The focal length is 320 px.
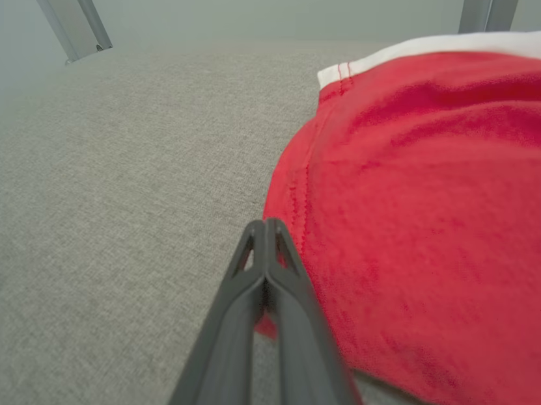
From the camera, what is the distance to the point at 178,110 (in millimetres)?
239

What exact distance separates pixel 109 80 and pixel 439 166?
33.6cm

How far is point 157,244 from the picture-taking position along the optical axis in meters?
0.146

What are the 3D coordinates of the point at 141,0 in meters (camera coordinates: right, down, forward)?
(-0.339, -0.531, 0.812)

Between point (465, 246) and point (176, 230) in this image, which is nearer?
point (465, 246)

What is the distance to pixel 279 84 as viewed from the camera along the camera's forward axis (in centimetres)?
24.2

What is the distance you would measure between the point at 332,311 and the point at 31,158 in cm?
25.2

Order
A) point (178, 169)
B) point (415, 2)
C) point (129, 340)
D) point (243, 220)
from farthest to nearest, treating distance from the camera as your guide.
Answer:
point (415, 2) → point (178, 169) → point (243, 220) → point (129, 340)

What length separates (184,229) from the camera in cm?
14.9

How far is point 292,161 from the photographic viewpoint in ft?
0.422

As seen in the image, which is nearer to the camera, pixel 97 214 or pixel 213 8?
pixel 97 214

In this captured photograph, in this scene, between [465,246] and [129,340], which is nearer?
[465,246]

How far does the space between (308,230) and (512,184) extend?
5.7 cm

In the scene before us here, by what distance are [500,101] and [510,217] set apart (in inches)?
1.79

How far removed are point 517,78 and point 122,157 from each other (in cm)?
20.3

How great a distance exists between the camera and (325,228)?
0.324 ft

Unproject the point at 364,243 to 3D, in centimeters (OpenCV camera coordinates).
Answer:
(2.6, 1.2, 9.2)

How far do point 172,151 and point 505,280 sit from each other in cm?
17.6

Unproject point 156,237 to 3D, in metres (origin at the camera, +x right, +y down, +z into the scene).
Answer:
(-0.054, 0.017, 0.149)

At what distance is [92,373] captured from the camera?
4.34 inches

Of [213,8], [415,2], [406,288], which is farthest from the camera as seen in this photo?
[213,8]

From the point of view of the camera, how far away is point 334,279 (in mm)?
90

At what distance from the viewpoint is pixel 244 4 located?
67.9 centimetres
